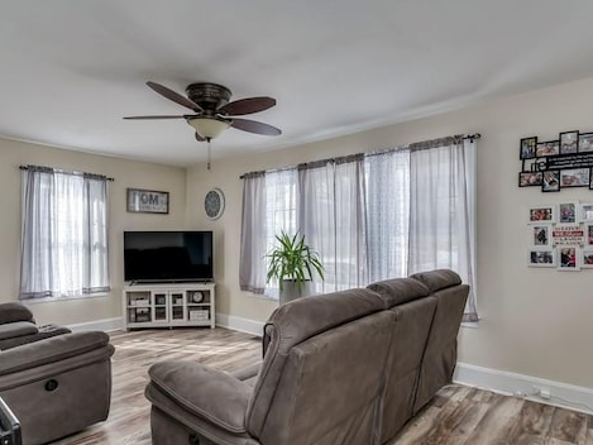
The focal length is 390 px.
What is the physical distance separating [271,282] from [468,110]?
2.97 m

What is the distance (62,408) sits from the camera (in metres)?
2.38

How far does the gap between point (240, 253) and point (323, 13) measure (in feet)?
12.2

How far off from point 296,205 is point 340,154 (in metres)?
0.82

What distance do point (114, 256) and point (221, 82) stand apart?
11.5ft

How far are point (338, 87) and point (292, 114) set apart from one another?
2.34 ft

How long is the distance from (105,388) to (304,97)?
2.64m

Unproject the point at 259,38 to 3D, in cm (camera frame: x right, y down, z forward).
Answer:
(-22, -108, 235)

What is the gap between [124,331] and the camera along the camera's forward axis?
5.20 meters

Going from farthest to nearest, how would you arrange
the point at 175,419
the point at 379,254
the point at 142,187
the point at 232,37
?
the point at 142,187 → the point at 379,254 → the point at 232,37 → the point at 175,419

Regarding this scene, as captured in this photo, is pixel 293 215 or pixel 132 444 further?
pixel 293 215

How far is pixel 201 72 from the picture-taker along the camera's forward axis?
2.76 metres

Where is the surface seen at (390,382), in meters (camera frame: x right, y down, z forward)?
(0.54, 0.92, 2.21)

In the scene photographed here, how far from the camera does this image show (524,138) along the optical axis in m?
3.18

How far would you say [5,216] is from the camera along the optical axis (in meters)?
4.45

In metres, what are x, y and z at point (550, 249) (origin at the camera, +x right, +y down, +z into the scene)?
(1.96, 0.21, 3.00)

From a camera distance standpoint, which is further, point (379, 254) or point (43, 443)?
point (379, 254)

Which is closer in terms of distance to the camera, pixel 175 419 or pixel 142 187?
pixel 175 419

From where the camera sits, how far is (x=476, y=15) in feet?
6.97

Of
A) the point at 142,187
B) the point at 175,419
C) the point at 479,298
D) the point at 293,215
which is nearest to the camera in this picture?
the point at 175,419

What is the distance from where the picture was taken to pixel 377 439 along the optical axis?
211 cm

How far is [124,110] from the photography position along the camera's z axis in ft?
11.7

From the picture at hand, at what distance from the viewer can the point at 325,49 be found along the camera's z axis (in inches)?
98.1
